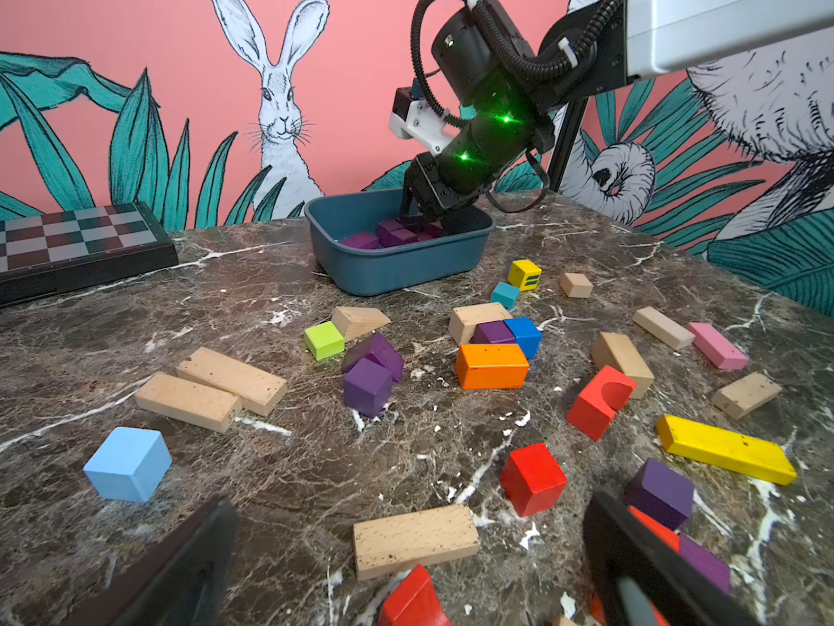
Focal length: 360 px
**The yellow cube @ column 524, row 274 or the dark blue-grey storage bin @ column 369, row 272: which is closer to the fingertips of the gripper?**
dark blue-grey storage bin

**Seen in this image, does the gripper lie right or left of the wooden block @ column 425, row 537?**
left

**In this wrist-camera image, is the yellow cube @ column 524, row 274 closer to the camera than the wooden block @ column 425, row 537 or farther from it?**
farther

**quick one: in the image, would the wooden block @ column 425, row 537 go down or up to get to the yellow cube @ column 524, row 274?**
up

